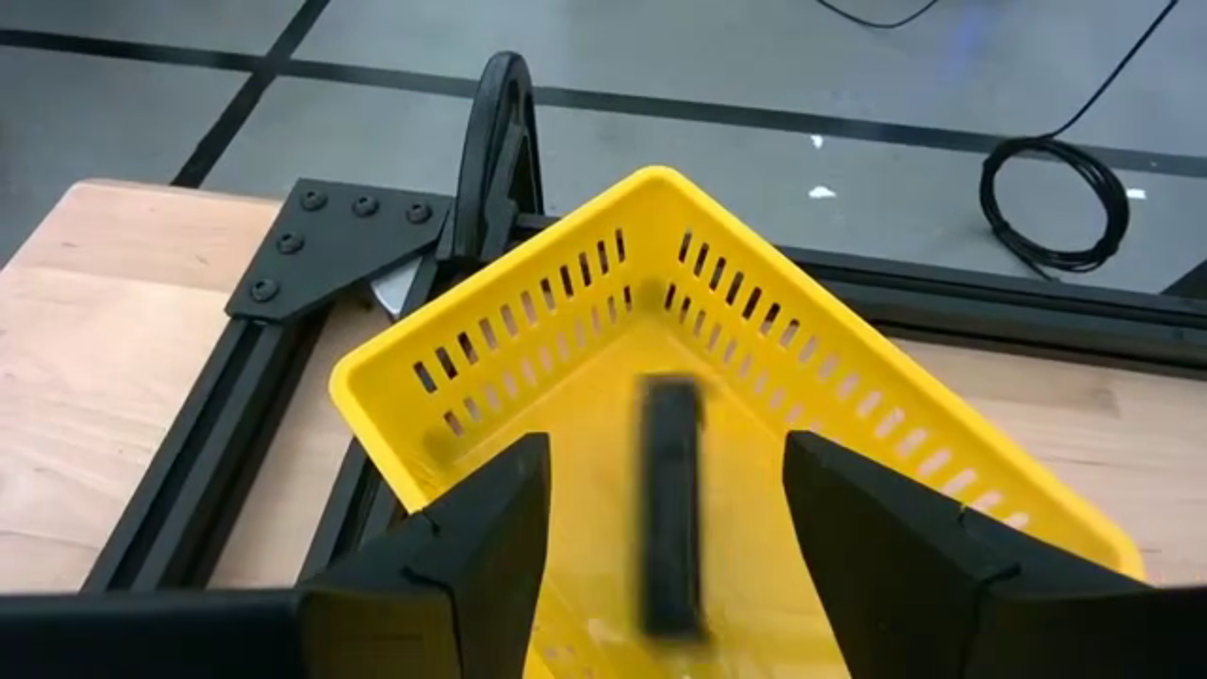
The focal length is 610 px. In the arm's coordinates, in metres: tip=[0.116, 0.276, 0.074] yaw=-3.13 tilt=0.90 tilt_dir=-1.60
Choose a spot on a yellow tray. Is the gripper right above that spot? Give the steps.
Yellow tray: pixel (755, 321)
Where the gripper would land: (629, 554)
Gap right in the image ≈ 0.035 m
Gap up in the image ≈ 0.059 m
Image right, in the arm's axes = (cos(yaw), sin(yaw)) = (cos(-3.13), sin(-3.13)) = (-1.000, -0.012)
Image up, in the arm's axes = (-sin(yaw), cos(yaw)) = (0.012, -1.000)
Move = gap right · image right + gap up · image up = 0.035 · (-1.000, -0.012) + 0.059 · (0.012, -1.000) = (-0.034, -0.059) m
Goal = tip + move = (0.116, 0.276) + (-0.034, -0.059) = (0.082, 0.217) m
Distance to move = √((-0.034)² + (-0.059)²) = 0.068 m
Lined up (within 0.02 m)? 0.068 ≥ 0.02, so no
